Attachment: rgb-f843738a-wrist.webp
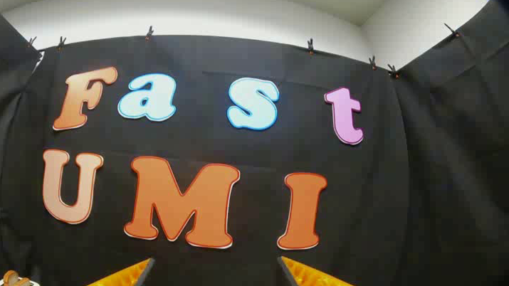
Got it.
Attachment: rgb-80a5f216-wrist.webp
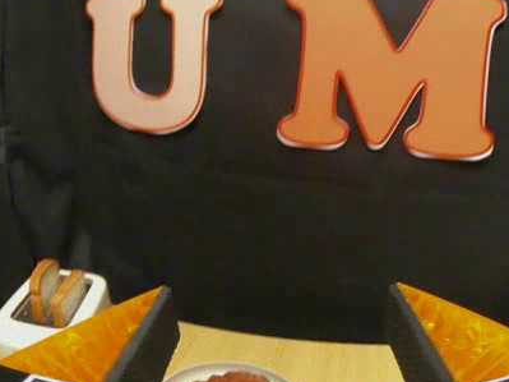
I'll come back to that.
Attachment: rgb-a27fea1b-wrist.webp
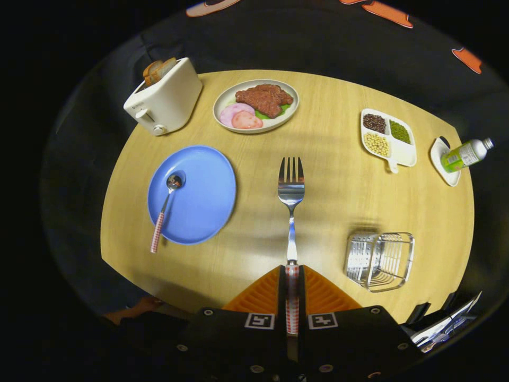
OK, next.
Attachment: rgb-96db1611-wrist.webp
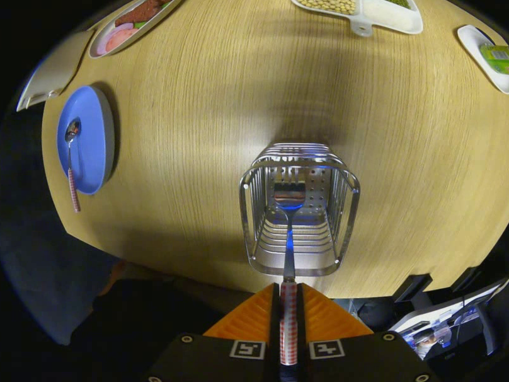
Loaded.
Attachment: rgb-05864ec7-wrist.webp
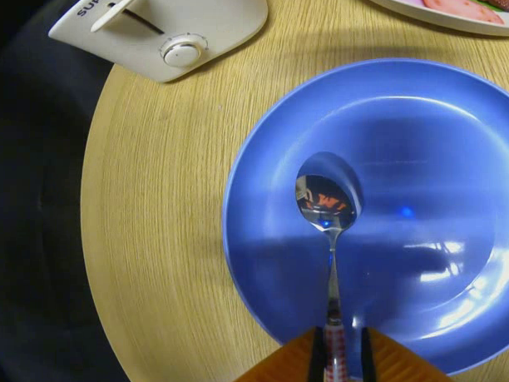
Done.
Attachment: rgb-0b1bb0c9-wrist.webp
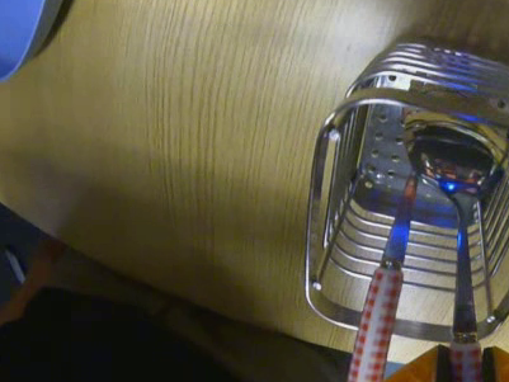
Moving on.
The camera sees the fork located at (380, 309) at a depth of 5 inches.
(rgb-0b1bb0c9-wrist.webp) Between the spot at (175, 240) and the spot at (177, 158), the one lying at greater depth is the spot at (175, 240).
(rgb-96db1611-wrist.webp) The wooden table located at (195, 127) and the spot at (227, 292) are 13 inches apart.
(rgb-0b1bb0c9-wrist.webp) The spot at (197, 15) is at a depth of 8 inches.
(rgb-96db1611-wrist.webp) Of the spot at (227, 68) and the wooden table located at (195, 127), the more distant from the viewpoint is the wooden table located at (195, 127).
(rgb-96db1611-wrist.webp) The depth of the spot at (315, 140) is 8 inches.
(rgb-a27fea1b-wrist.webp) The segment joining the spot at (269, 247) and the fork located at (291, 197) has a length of 6 inches.
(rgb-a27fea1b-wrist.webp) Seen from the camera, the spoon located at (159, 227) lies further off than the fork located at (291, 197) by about 5 inches.
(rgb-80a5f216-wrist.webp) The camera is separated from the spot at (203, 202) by 32 inches.
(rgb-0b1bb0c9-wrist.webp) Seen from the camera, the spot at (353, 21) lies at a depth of 7 inches.
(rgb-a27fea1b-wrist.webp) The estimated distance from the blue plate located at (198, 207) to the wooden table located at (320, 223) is 9 inches.
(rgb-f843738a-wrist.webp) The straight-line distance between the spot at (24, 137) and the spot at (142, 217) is 28 inches.
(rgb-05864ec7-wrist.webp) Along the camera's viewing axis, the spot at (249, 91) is 8 inches out.
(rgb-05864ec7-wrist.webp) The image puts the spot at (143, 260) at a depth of 10 inches.
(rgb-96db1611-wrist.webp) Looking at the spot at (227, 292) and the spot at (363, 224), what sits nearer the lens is the spot at (363, 224).
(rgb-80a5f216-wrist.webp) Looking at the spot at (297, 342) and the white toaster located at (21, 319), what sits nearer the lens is the white toaster located at (21, 319).
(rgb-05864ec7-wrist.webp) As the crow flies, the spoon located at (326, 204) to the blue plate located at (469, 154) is 4 inches.
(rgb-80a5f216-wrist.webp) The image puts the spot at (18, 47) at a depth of 32 inches.
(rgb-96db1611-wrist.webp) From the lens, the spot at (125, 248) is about 15 inches away.
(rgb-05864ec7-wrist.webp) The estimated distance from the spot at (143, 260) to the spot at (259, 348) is 6 inches.
